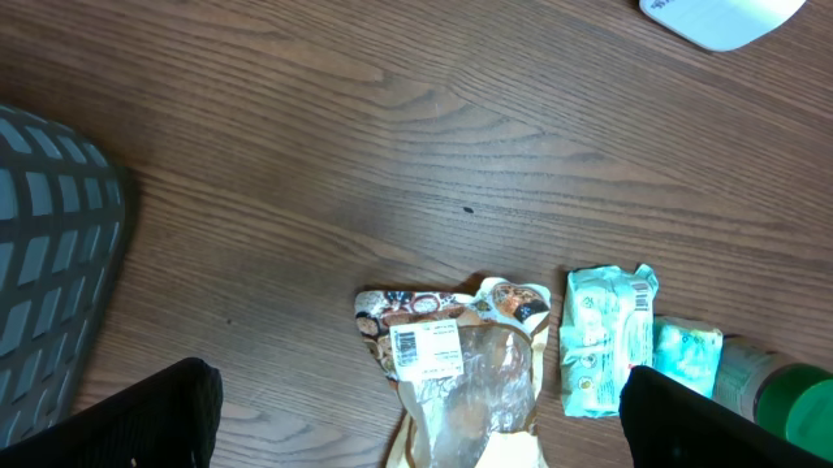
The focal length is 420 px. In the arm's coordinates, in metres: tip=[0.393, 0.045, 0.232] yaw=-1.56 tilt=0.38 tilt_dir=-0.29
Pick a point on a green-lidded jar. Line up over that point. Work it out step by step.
Green-lidded jar: at (773, 389)
Going straight down, the gripper lands at: (382, 249)
Gap right in the picture ≈ 0.280 m
Gap up in the picture ≈ -0.096 m
Picture right, in the arm's axes = (cos(yaw), sin(yaw)) = (cos(-1.56), sin(-1.56)) = (0.011, -1.000)
Picture up, in the arm's axes = (-sin(yaw), cos(yaw)) = (1.000, 0.011)
Move = gap right × picture right + gap up × picture up = 0.280 × (0.011, -1.000) + (-0.096) × (1.000, 0.011) = (-0.093, -0.281) m
New position = tip + move = (0.393, 0.045) + (-0.093, -0.281) = (0.300, -0.236) m
Length of the move = √((-0.093)² + (-0.281)²) = 0.296 m
Lined up to begin with (within 0.02 m)? 0.296 ≥ 0.02, so no
